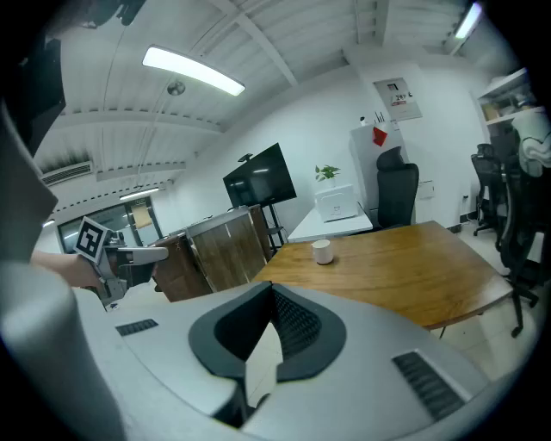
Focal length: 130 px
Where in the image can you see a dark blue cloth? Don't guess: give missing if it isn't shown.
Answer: missing
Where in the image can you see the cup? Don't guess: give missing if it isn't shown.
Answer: (321, 251)
